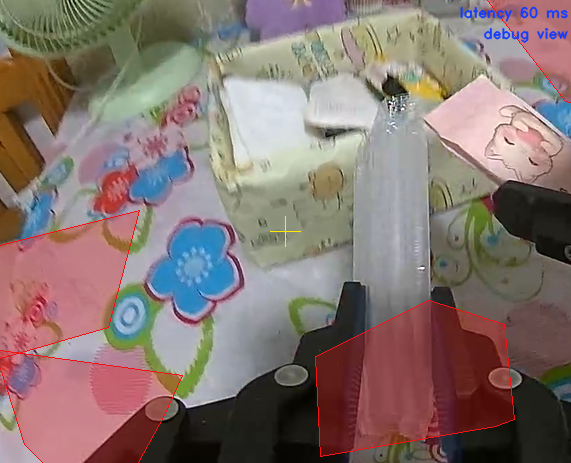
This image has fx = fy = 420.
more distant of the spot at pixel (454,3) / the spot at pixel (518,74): spot at pixel (454,3)
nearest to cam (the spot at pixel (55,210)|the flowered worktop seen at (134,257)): flowered worktop seen at (134,257)
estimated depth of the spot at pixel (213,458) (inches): 3.0
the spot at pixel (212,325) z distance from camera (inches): 11.7
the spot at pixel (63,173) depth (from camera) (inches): 18.2
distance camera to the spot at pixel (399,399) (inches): 4.8
